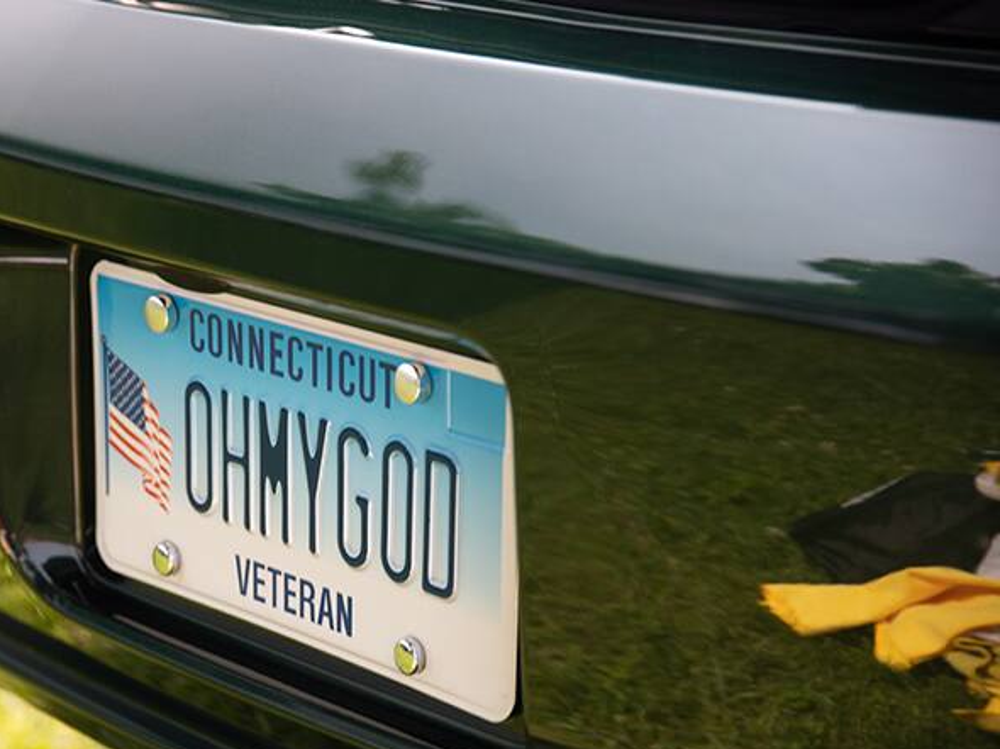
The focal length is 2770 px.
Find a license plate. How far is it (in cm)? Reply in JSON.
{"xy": [309, 480], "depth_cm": 125.9}
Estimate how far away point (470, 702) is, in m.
1.236
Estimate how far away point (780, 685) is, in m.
1.114
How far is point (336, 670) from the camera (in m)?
1.291
